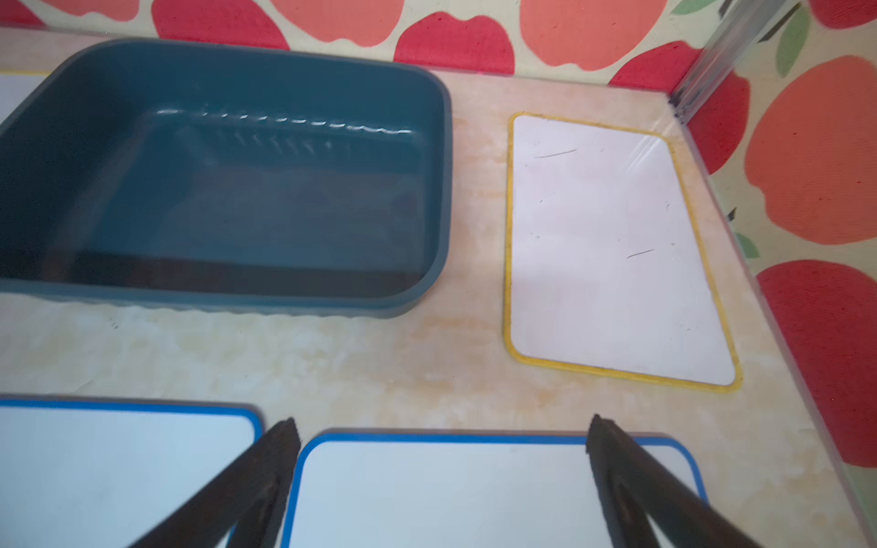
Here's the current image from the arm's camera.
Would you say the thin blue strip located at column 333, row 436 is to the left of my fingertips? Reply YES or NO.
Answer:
YES
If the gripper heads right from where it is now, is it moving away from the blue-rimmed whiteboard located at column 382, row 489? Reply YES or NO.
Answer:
YES
